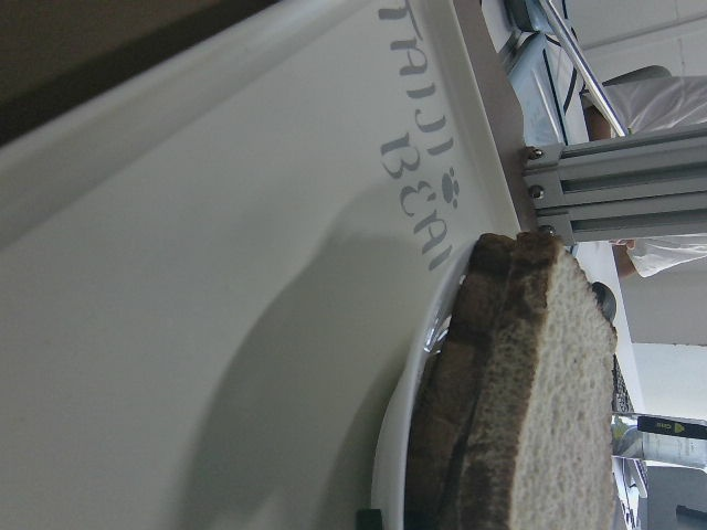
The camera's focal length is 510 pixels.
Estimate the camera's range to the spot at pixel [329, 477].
173 millimeters.
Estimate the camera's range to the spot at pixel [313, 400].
169 millimeters.
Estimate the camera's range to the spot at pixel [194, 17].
139 millimeters.
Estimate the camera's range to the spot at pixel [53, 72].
108 millimeters.
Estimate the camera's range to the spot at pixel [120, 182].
120 millimeters.
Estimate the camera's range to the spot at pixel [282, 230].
162 millimeters.
